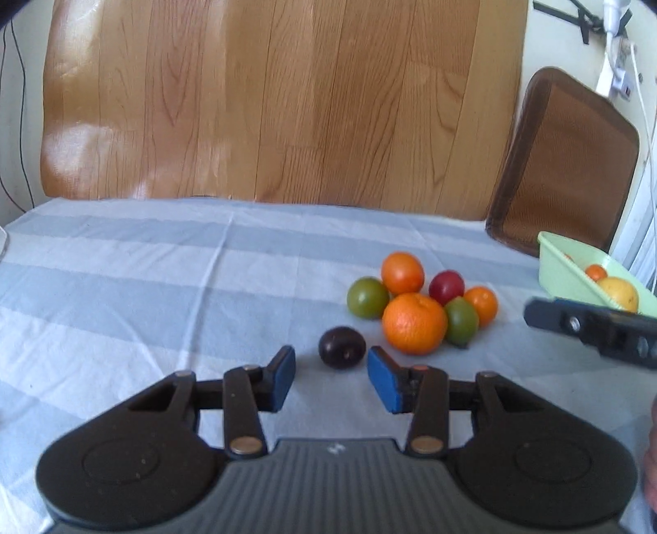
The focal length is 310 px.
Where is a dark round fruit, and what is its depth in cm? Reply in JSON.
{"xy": [343, 347], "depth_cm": 16.4}
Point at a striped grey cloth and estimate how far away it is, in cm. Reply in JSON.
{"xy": [117, 295], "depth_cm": 18.5}
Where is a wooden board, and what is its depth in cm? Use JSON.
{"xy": [386, 104], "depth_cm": 35.4}
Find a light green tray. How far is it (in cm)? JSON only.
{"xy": [562, 277], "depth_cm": 25.9}
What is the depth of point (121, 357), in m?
0.144
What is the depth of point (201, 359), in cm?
15.8
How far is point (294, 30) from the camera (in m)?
0.286
